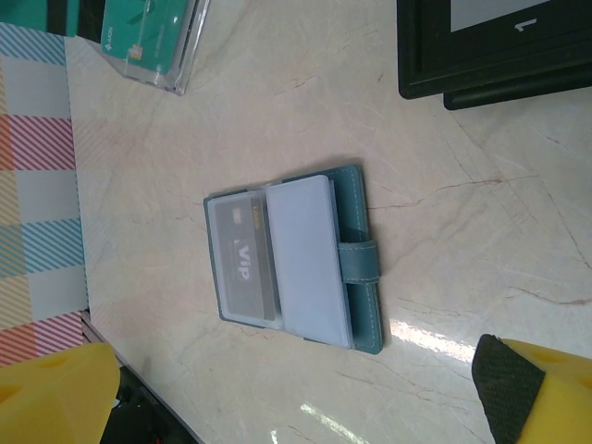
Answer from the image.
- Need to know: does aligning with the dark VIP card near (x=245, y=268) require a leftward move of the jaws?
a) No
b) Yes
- b)
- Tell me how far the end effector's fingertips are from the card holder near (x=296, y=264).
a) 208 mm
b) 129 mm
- b)
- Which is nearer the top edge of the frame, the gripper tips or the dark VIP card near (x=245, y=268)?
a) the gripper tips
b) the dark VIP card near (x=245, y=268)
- b)
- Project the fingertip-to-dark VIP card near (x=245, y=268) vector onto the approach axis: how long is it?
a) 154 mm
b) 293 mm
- a)
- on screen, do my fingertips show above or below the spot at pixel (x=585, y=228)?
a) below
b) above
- a)
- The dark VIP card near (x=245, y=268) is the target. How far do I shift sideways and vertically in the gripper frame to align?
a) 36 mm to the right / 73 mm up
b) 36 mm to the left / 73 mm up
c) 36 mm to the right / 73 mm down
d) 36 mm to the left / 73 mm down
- d)
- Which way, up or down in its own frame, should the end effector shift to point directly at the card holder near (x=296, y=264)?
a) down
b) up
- a)
